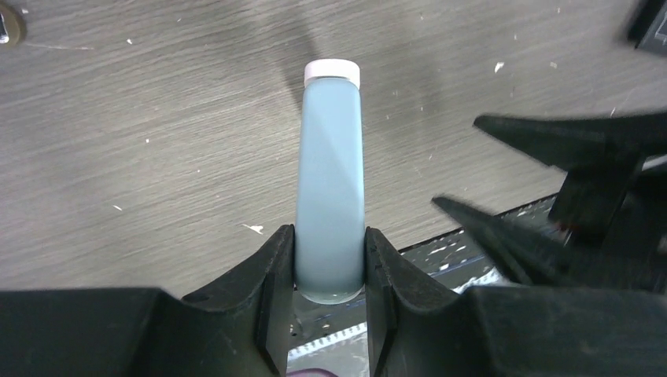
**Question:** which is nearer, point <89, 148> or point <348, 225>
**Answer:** point <348, 225>

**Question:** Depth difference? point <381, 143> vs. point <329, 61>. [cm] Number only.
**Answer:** 15.9

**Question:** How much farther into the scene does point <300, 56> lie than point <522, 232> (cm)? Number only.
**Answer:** 7.7

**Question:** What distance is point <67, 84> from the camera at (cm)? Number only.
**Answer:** 23.2

